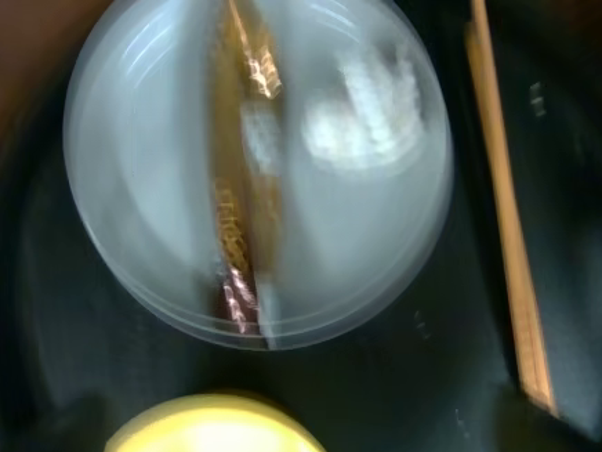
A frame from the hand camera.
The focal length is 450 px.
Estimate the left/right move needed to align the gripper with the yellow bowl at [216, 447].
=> 1.7 inches to the left
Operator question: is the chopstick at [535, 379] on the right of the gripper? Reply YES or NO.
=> YES
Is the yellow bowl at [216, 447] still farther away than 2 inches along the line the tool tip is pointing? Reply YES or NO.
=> YES
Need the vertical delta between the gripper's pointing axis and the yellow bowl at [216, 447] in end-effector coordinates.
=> 4.3 inches down
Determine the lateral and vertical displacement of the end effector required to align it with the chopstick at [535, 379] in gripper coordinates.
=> 4.8 inches to the right and 3.6 inches down
